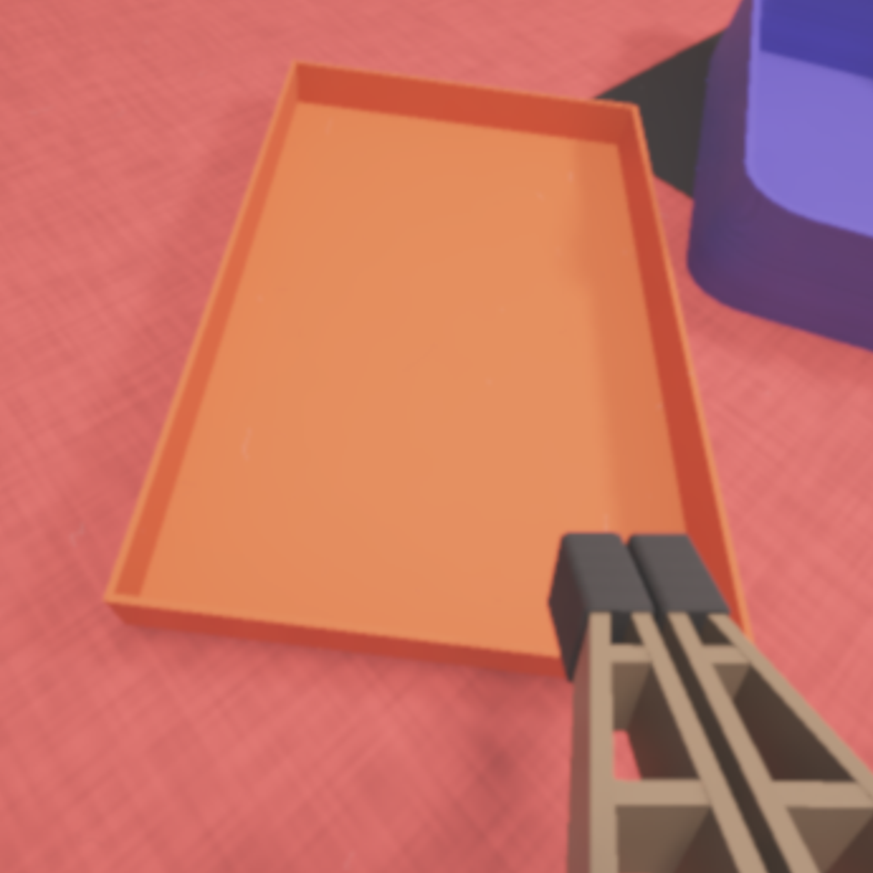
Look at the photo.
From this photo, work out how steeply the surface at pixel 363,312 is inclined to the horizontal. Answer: ~0 degrees
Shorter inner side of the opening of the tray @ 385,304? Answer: ~0.164 metres
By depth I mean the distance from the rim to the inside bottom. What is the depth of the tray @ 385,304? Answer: ~0.020 metres
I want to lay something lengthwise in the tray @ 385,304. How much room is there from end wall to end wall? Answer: ~0.259 metres
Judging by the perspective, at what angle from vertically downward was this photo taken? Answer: ~33 degrees
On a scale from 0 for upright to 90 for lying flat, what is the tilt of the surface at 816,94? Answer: ~90 degrees
